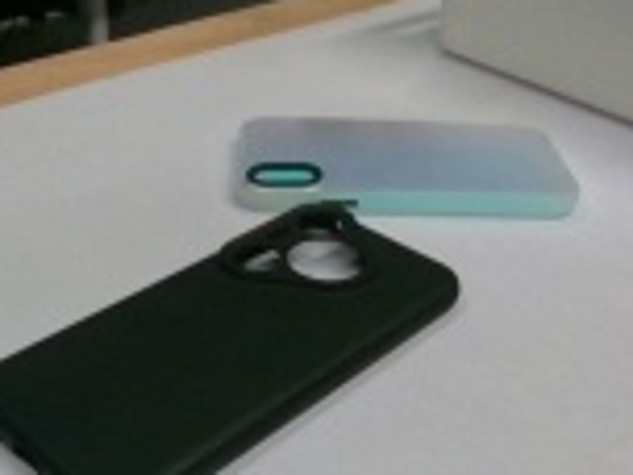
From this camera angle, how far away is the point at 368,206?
38.4cm

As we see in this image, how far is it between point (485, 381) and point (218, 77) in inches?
10.84

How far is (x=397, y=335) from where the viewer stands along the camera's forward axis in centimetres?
30.4

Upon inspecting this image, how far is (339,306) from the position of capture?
309mm

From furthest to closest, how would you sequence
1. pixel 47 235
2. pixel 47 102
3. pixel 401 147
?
pixel 47 102 → pixel 401 147 → pixel 47 235

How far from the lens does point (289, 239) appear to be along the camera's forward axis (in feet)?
1.12

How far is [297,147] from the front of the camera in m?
0.42

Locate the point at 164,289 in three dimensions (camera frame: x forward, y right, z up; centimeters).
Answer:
(31.0, -5.3, -1.8)

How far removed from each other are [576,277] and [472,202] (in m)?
0.06

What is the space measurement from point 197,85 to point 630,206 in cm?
23.2

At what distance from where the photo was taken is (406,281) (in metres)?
0.33

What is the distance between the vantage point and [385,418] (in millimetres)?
276

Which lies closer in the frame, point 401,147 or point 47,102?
point 401,147

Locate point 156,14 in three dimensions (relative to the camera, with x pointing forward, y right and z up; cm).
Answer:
(246.2, -44.1, 60.7)

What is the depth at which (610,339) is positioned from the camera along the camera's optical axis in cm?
31.9

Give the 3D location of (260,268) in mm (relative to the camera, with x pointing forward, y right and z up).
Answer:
(321, -21, -11)

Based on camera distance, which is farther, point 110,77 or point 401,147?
point 110,77

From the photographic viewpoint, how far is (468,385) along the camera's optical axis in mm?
293

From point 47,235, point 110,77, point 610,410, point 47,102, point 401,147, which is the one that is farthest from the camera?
point 110,77

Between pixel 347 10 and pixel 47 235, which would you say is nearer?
pixel 47 235

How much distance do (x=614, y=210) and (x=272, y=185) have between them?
5.82 inches

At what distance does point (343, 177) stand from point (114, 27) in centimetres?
211.4

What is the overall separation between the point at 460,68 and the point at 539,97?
0.05 meters
